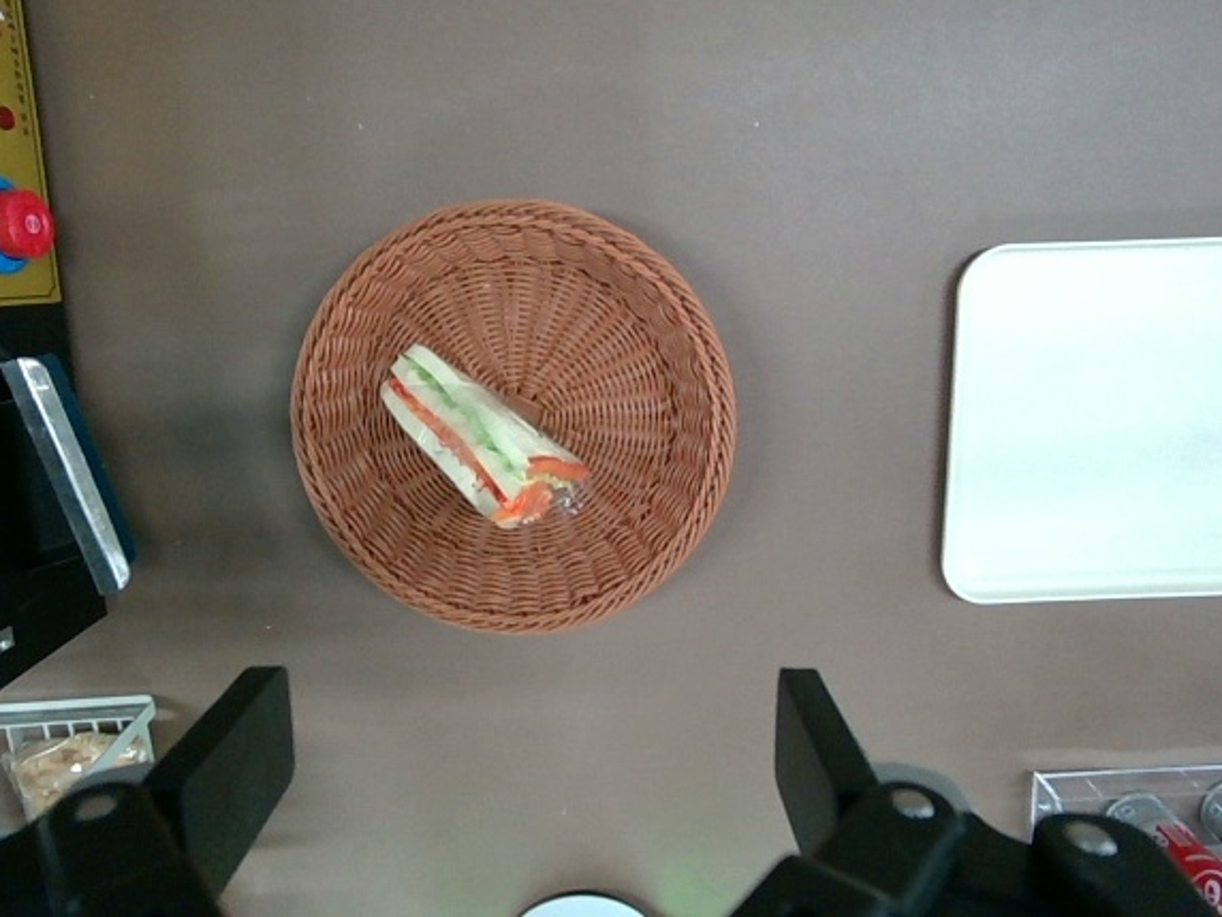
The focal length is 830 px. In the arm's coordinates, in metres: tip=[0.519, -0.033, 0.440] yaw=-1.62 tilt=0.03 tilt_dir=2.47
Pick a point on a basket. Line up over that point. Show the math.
Basket: at (545, 302)
Where the gripper would land: (590, 376)
Error right in the image ≈ -0.030 m
Error up in the image ≈ 0.052 m
Image right, in the arm's axes = (cos(yaw), sin(yaw)) = (cos(-1.62), sin(-1.62)) = (-0.049, -0.999)
Image up, in the arm's axes = (-sin(yaw), cos(yaw)) = (0.999, -0.049)
Move = error right * image right + error up * image up = -0.030 * (-0.049, -0.999) + 0.052 * (0.999, -0.049) = (0.053, 0.027) m
Goal = tip + move = (0.519, -0.033) + (0.053, 0.027) = (0.572, -0.006) m
Distance to move = sqrt(0.053^2 + 0.027^2) = 0.059 m
Lined up to begin with (within 0.02 m)? 0.059 >= 0.02, so no
